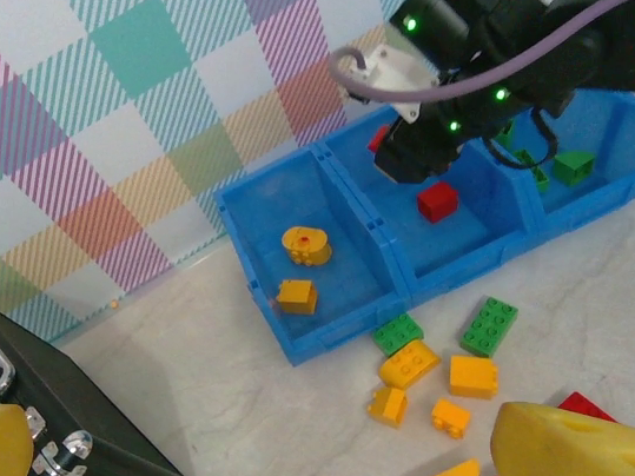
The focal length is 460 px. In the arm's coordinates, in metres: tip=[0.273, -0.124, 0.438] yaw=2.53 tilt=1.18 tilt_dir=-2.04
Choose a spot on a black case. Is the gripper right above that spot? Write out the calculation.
Black case: at (96, 471)
Spot straight below the gripper: below the picture
Gap right in the picture ≈ -0.220 m
Gap up in the picture ≈ 0.072 m
Picture right, in the arm's axes = (cos(yaw), sin(yaw)) = (cos(2.53), sin(2.53)) = (-0.819, 0.574)
Picture up, in the arm's axes = (-sin(yaw), cos(yaw)) = (-0.574, -0.819)
Move = gap right × picture right + gap up × picture up = -0.220 × (-0.819, 0.574) + 0.072 × (-0.574, -0.819) = (0.139, -0.185) m
New position = tip + move = (0.273, -0.124) + (0.139, -0.185) = (0.412, -0.309) m
Length of the move = √(0.139² + (-0.185)²) = 0.231 m
Lined up (within 0.02 m)? 0.231 ≥ 0.02, so no
